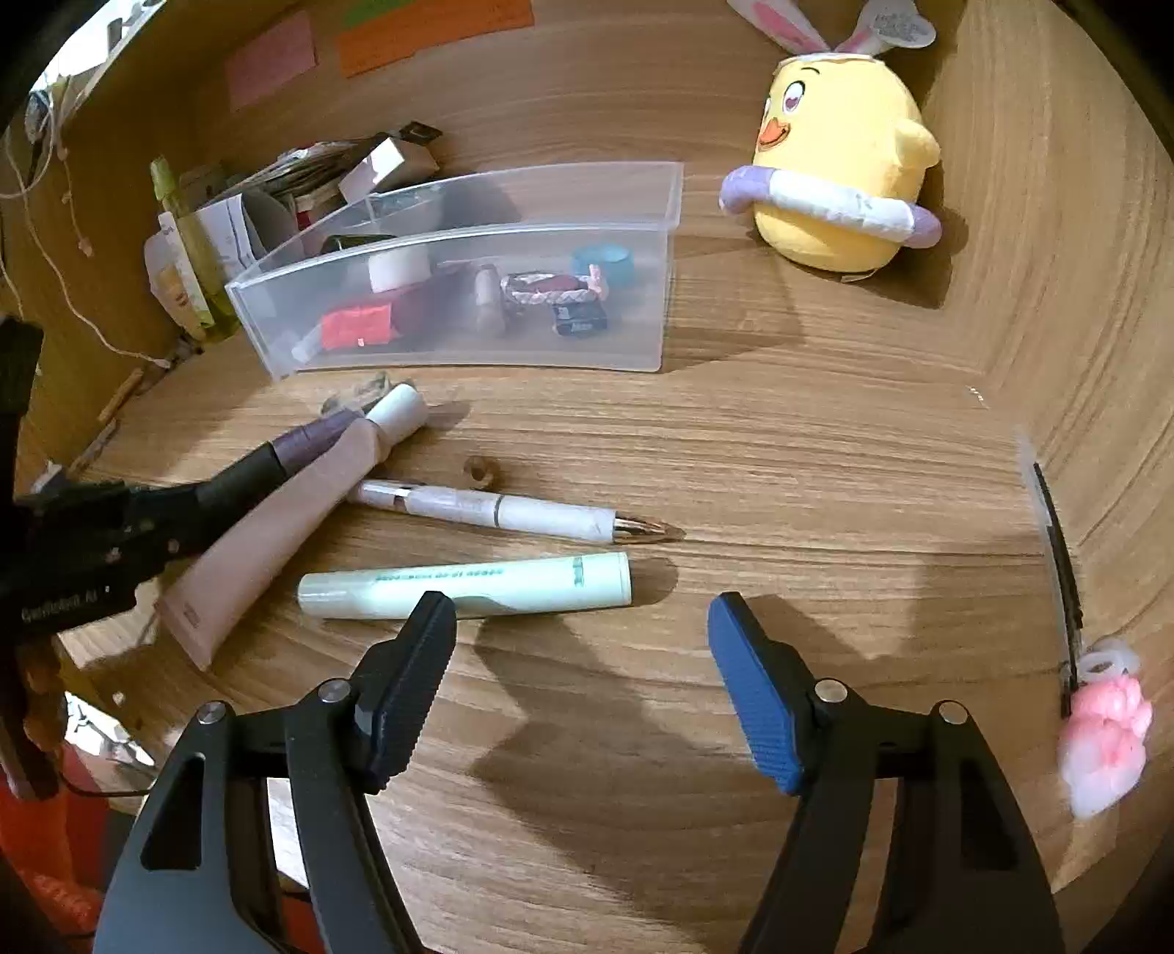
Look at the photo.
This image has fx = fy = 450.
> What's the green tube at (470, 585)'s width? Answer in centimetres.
Around 1.6 cm, I'd say.
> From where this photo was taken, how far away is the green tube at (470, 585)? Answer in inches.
4.9 in or so.
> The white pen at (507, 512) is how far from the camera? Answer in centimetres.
I'd estimate 14.6 cm.
